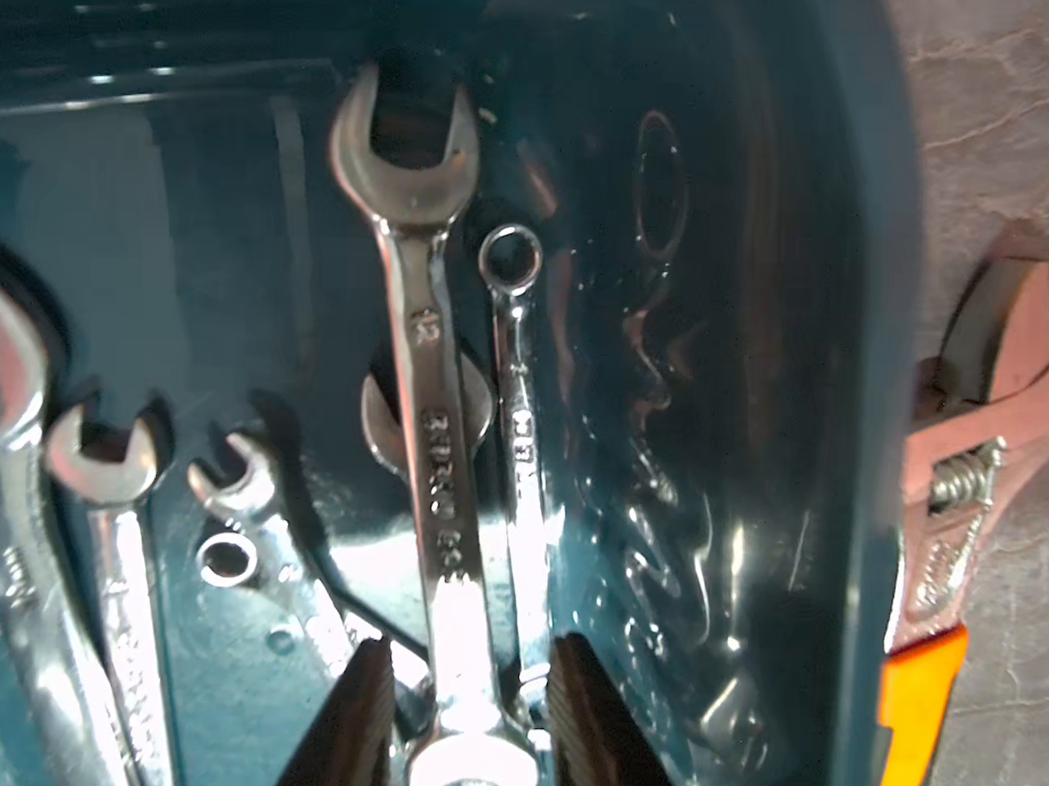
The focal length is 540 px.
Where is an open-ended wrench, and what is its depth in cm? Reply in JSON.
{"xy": [409, 202], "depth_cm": 9.3}
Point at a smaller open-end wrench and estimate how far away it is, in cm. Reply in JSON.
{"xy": [512, 283], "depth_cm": 10.4}
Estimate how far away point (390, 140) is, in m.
0.094
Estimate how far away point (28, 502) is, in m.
0.102
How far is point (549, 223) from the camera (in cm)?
10.3
